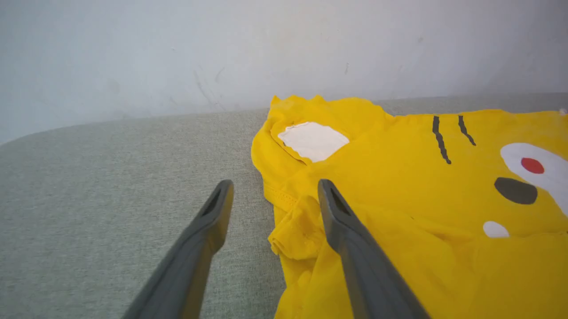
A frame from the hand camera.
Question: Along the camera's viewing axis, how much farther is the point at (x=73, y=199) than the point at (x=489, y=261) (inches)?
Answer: about 2.7 in

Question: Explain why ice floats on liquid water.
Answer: Ice floats because it is less dense than liquid water.

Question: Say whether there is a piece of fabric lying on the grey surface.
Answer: Yes, a piece of fabric is lying on the grey surface.

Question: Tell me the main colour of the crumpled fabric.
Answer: The crumpled fabric is mainly yellow.

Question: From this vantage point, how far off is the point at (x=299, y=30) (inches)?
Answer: about 13.4 in

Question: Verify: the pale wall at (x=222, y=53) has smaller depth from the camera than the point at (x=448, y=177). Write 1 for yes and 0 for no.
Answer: 0

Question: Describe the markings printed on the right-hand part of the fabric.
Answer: A cartoon face with dark stripes

